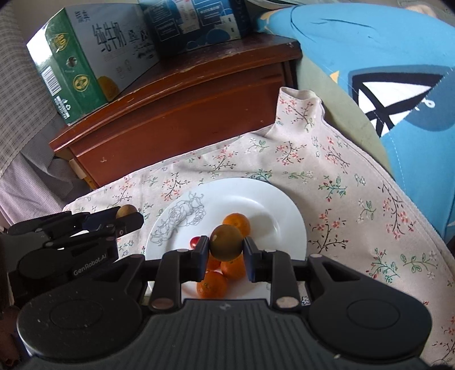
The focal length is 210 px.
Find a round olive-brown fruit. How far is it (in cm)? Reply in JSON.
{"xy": [226, 238], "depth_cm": 13.4}
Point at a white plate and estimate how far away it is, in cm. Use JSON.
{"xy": [273, 216], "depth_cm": 25.8}
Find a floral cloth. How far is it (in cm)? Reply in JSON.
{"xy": [361, 221], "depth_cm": 21.5}
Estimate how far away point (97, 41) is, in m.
0.241
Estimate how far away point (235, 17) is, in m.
0.354
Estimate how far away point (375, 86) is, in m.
0.132
